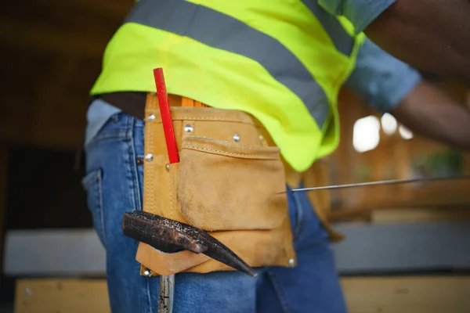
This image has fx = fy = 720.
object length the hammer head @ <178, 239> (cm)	18.0
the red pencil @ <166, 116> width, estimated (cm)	1.3
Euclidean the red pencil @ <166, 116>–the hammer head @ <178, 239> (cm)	16.9
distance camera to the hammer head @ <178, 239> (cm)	89.0
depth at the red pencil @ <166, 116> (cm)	95.3
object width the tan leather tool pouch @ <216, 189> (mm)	263
